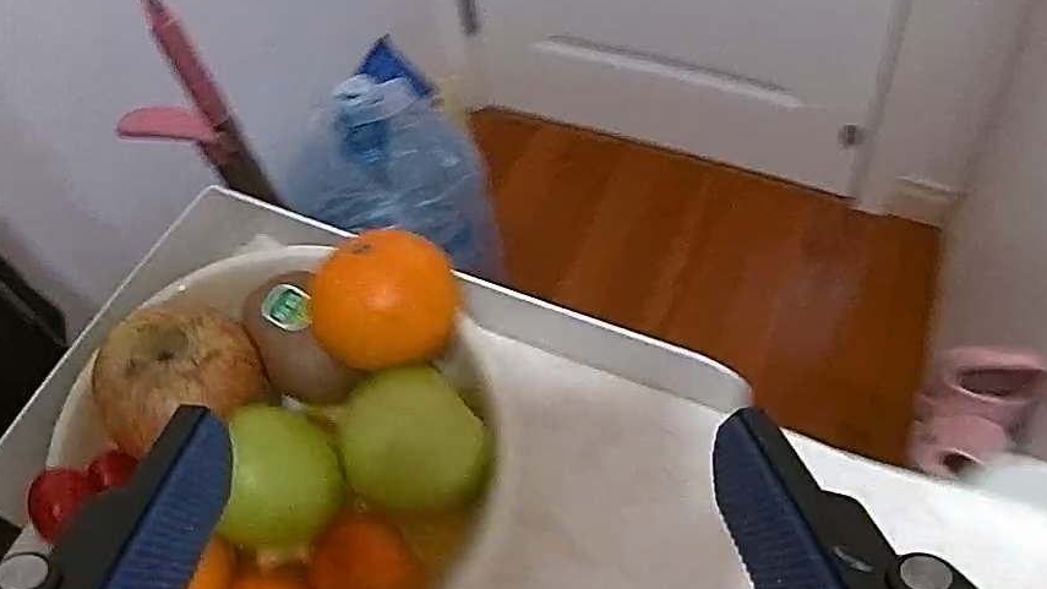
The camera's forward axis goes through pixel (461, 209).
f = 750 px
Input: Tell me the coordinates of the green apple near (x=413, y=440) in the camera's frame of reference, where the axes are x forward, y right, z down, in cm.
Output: (24.9, -1.8, 7.4)
